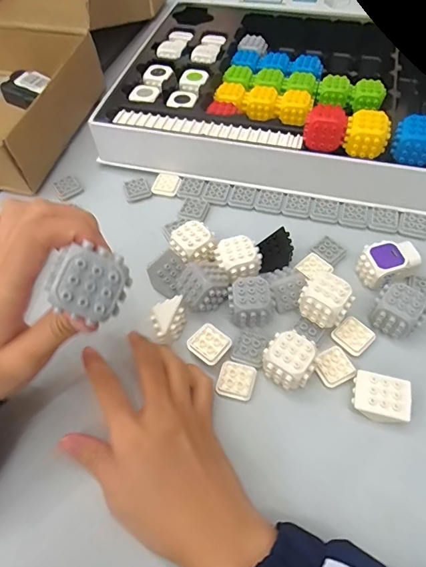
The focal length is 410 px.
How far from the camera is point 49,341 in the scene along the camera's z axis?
0.226m

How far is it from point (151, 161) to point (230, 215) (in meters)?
0.106

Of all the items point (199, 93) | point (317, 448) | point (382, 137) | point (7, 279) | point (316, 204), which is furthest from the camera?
point (199, 93)

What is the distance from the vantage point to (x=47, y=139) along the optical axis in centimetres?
44.0

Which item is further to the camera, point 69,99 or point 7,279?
point 69,99

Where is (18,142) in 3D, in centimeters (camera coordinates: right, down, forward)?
(-19.2, -13.9, 40.1)

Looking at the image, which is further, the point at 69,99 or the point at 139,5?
the point at 139,5

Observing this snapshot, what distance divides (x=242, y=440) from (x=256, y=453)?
0.49 inches

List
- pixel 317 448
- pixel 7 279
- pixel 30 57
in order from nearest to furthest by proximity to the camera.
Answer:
pixel 7 279 → pixel 317 448 → pixel 30 57

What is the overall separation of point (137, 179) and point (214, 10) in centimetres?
28.6

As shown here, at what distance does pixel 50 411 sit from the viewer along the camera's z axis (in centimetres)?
31.6

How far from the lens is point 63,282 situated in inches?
7.29

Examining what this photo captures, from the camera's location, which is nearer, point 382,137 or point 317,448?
point 317,448

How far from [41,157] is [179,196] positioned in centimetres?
15.9

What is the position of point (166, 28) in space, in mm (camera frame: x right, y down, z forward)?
(-60, -331, 525)

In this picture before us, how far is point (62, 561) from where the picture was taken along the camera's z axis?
0.868 ft

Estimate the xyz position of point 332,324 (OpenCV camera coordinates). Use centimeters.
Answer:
(9.4, 3.2, 31.9)

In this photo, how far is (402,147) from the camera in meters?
0.357

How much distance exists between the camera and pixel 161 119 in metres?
0.421

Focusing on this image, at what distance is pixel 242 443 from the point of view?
0.291 meters

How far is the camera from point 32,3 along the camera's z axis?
0.736 metres

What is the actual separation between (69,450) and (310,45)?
547mm

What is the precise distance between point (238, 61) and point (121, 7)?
0.615ft
